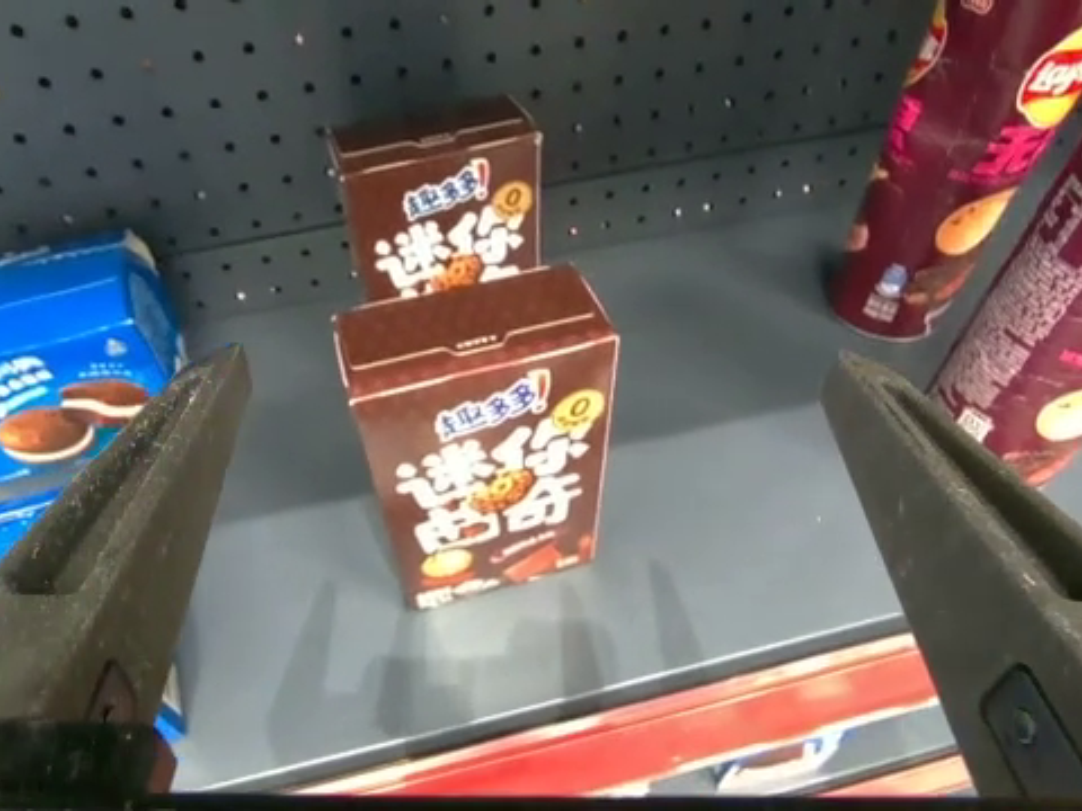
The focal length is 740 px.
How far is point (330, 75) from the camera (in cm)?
40.1
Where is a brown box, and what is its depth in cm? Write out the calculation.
Location: (474, 363)
Edges: (370, 464), (612, 395)
Size in the image = √((612 − 370)² + (464 − 395)²) = 252 px
Physical size ≈ 9.6 cm
Depth = focal length × physical size / size in the image = 740 × 9.6 / 252 = 28.2 cm
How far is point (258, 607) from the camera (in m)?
0.347
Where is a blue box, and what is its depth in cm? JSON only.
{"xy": [39, 345], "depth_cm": 36.3}
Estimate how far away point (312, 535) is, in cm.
37.1
